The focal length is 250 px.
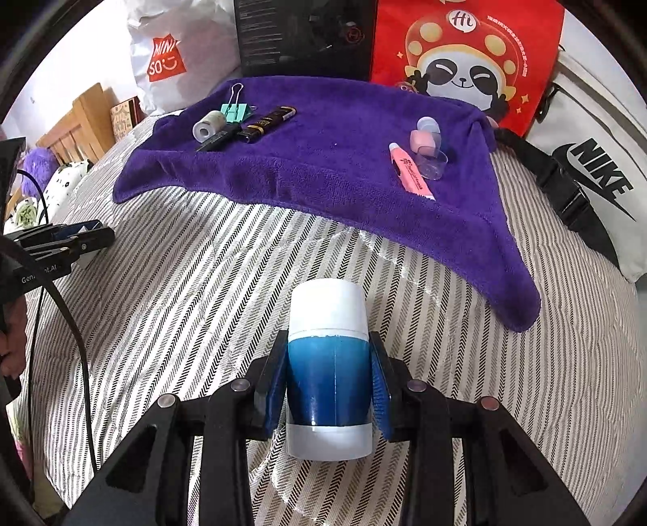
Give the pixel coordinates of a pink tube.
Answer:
[410, 171]

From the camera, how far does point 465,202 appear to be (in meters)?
0.161

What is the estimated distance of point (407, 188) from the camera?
170mm

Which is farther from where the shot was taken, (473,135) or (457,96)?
(457,96)

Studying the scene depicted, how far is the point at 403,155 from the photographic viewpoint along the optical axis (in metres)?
0.183

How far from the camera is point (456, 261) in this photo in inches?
5.47

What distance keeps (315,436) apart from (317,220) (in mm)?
131

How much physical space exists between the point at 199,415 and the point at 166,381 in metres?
0.070

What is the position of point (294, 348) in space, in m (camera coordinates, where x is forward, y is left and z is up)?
(0.096, 0.014, -0.029)

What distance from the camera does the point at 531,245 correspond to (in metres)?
0.161

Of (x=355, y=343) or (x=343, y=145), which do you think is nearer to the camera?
(x=355, y=343)

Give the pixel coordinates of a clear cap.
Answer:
[433, 162]

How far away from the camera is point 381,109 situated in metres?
0.243

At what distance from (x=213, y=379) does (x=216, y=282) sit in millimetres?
60

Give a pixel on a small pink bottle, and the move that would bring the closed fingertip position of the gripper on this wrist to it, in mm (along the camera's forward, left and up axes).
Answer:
(422, 136), offset (64, -86, 165)

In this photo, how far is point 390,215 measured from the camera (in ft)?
0.453

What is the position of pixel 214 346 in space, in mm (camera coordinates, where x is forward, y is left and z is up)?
(123, 63, -40)

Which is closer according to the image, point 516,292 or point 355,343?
point 355,343

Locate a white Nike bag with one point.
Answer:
(598, 177)

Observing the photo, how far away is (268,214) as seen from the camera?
171 mm

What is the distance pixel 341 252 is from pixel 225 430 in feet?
0.393
